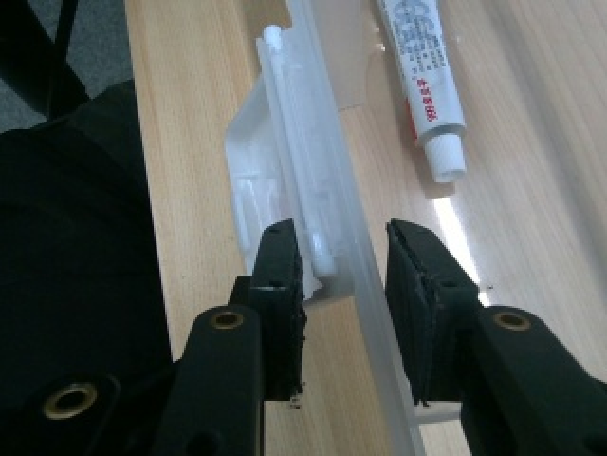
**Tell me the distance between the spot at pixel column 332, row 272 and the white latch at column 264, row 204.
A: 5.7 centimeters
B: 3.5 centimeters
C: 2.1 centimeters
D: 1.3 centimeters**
A

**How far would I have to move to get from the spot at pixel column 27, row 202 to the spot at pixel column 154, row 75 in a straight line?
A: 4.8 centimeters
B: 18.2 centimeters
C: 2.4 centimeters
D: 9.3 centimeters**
D

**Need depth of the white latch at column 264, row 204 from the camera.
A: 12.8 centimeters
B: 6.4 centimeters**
A

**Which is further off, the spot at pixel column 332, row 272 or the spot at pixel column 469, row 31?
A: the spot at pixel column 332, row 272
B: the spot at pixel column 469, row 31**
B

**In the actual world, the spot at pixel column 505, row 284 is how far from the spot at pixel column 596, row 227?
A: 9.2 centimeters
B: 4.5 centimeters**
B

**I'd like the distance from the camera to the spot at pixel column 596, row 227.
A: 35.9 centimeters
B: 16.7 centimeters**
B

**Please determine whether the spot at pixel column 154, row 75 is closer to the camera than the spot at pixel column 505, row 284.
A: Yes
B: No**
B

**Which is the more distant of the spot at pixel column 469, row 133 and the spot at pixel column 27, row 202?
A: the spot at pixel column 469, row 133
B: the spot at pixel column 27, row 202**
B

